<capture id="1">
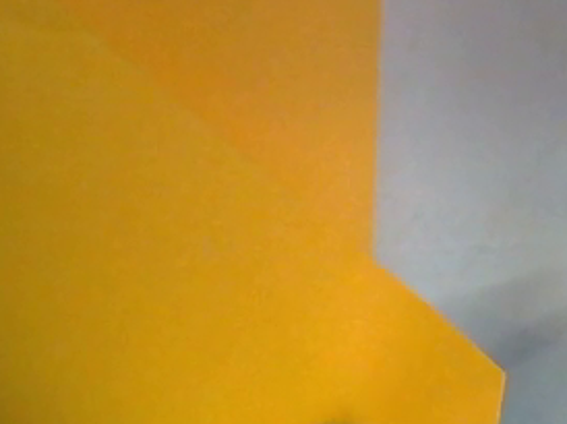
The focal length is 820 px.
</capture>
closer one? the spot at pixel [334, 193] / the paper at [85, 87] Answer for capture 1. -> The paper at [85, 87]
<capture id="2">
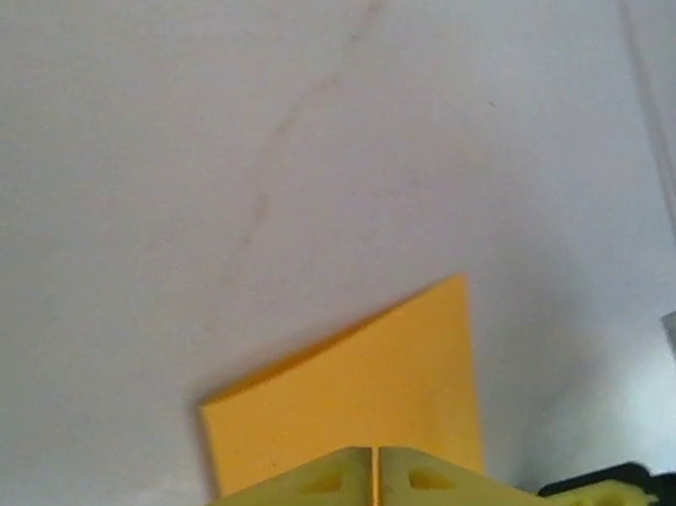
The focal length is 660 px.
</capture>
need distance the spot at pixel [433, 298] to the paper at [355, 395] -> Approx. 0.039 m
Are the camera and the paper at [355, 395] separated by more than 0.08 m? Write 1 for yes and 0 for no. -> 1
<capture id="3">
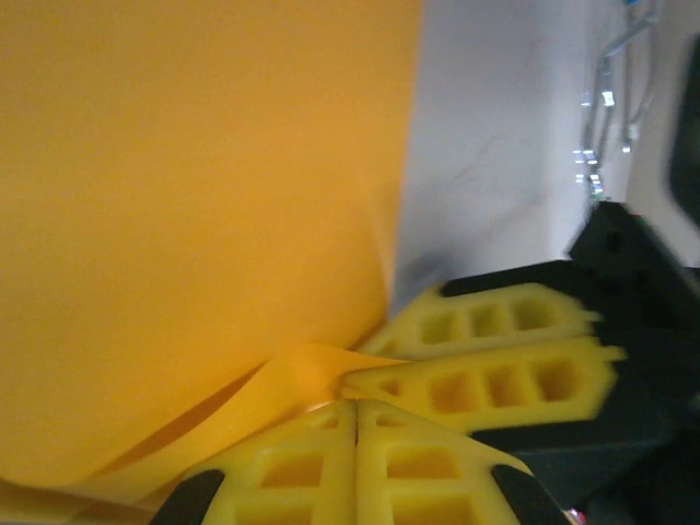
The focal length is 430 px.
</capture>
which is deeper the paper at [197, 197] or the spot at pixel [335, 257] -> The spot at pixel [335, 257]
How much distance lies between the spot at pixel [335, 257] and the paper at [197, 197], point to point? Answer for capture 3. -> Approx. 0.041 m
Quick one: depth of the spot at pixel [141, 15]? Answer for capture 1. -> Approx. 0.075 m
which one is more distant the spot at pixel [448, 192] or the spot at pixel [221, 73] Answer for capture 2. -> The spot at pixel [448, 192]
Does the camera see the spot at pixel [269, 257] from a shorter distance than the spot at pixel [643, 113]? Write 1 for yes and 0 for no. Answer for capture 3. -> 1
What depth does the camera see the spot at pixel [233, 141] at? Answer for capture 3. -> Approx. 0.078 m
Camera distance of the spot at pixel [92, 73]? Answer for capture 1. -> Approx. 0.064 m
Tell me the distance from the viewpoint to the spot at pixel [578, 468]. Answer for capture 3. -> Approx. 0.087 m
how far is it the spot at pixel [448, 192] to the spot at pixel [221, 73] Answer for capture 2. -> Approx. 0.084 m
